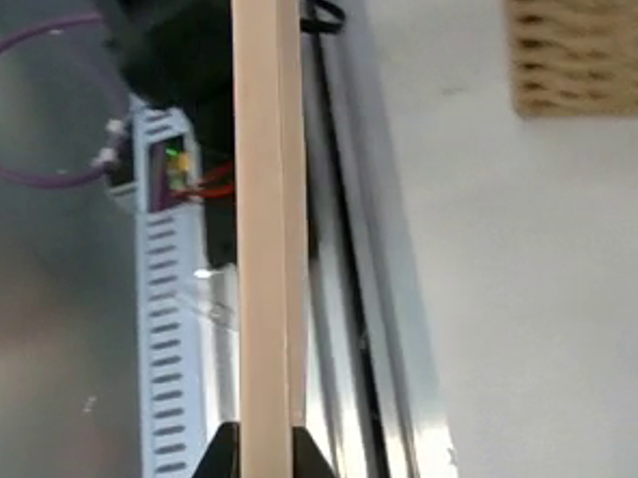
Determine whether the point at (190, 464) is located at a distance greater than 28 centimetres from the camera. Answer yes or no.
yes

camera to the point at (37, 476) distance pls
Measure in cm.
48.0 centimetres

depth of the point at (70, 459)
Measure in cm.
47.9 centimetres

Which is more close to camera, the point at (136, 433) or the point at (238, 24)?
the point at (238, 24)

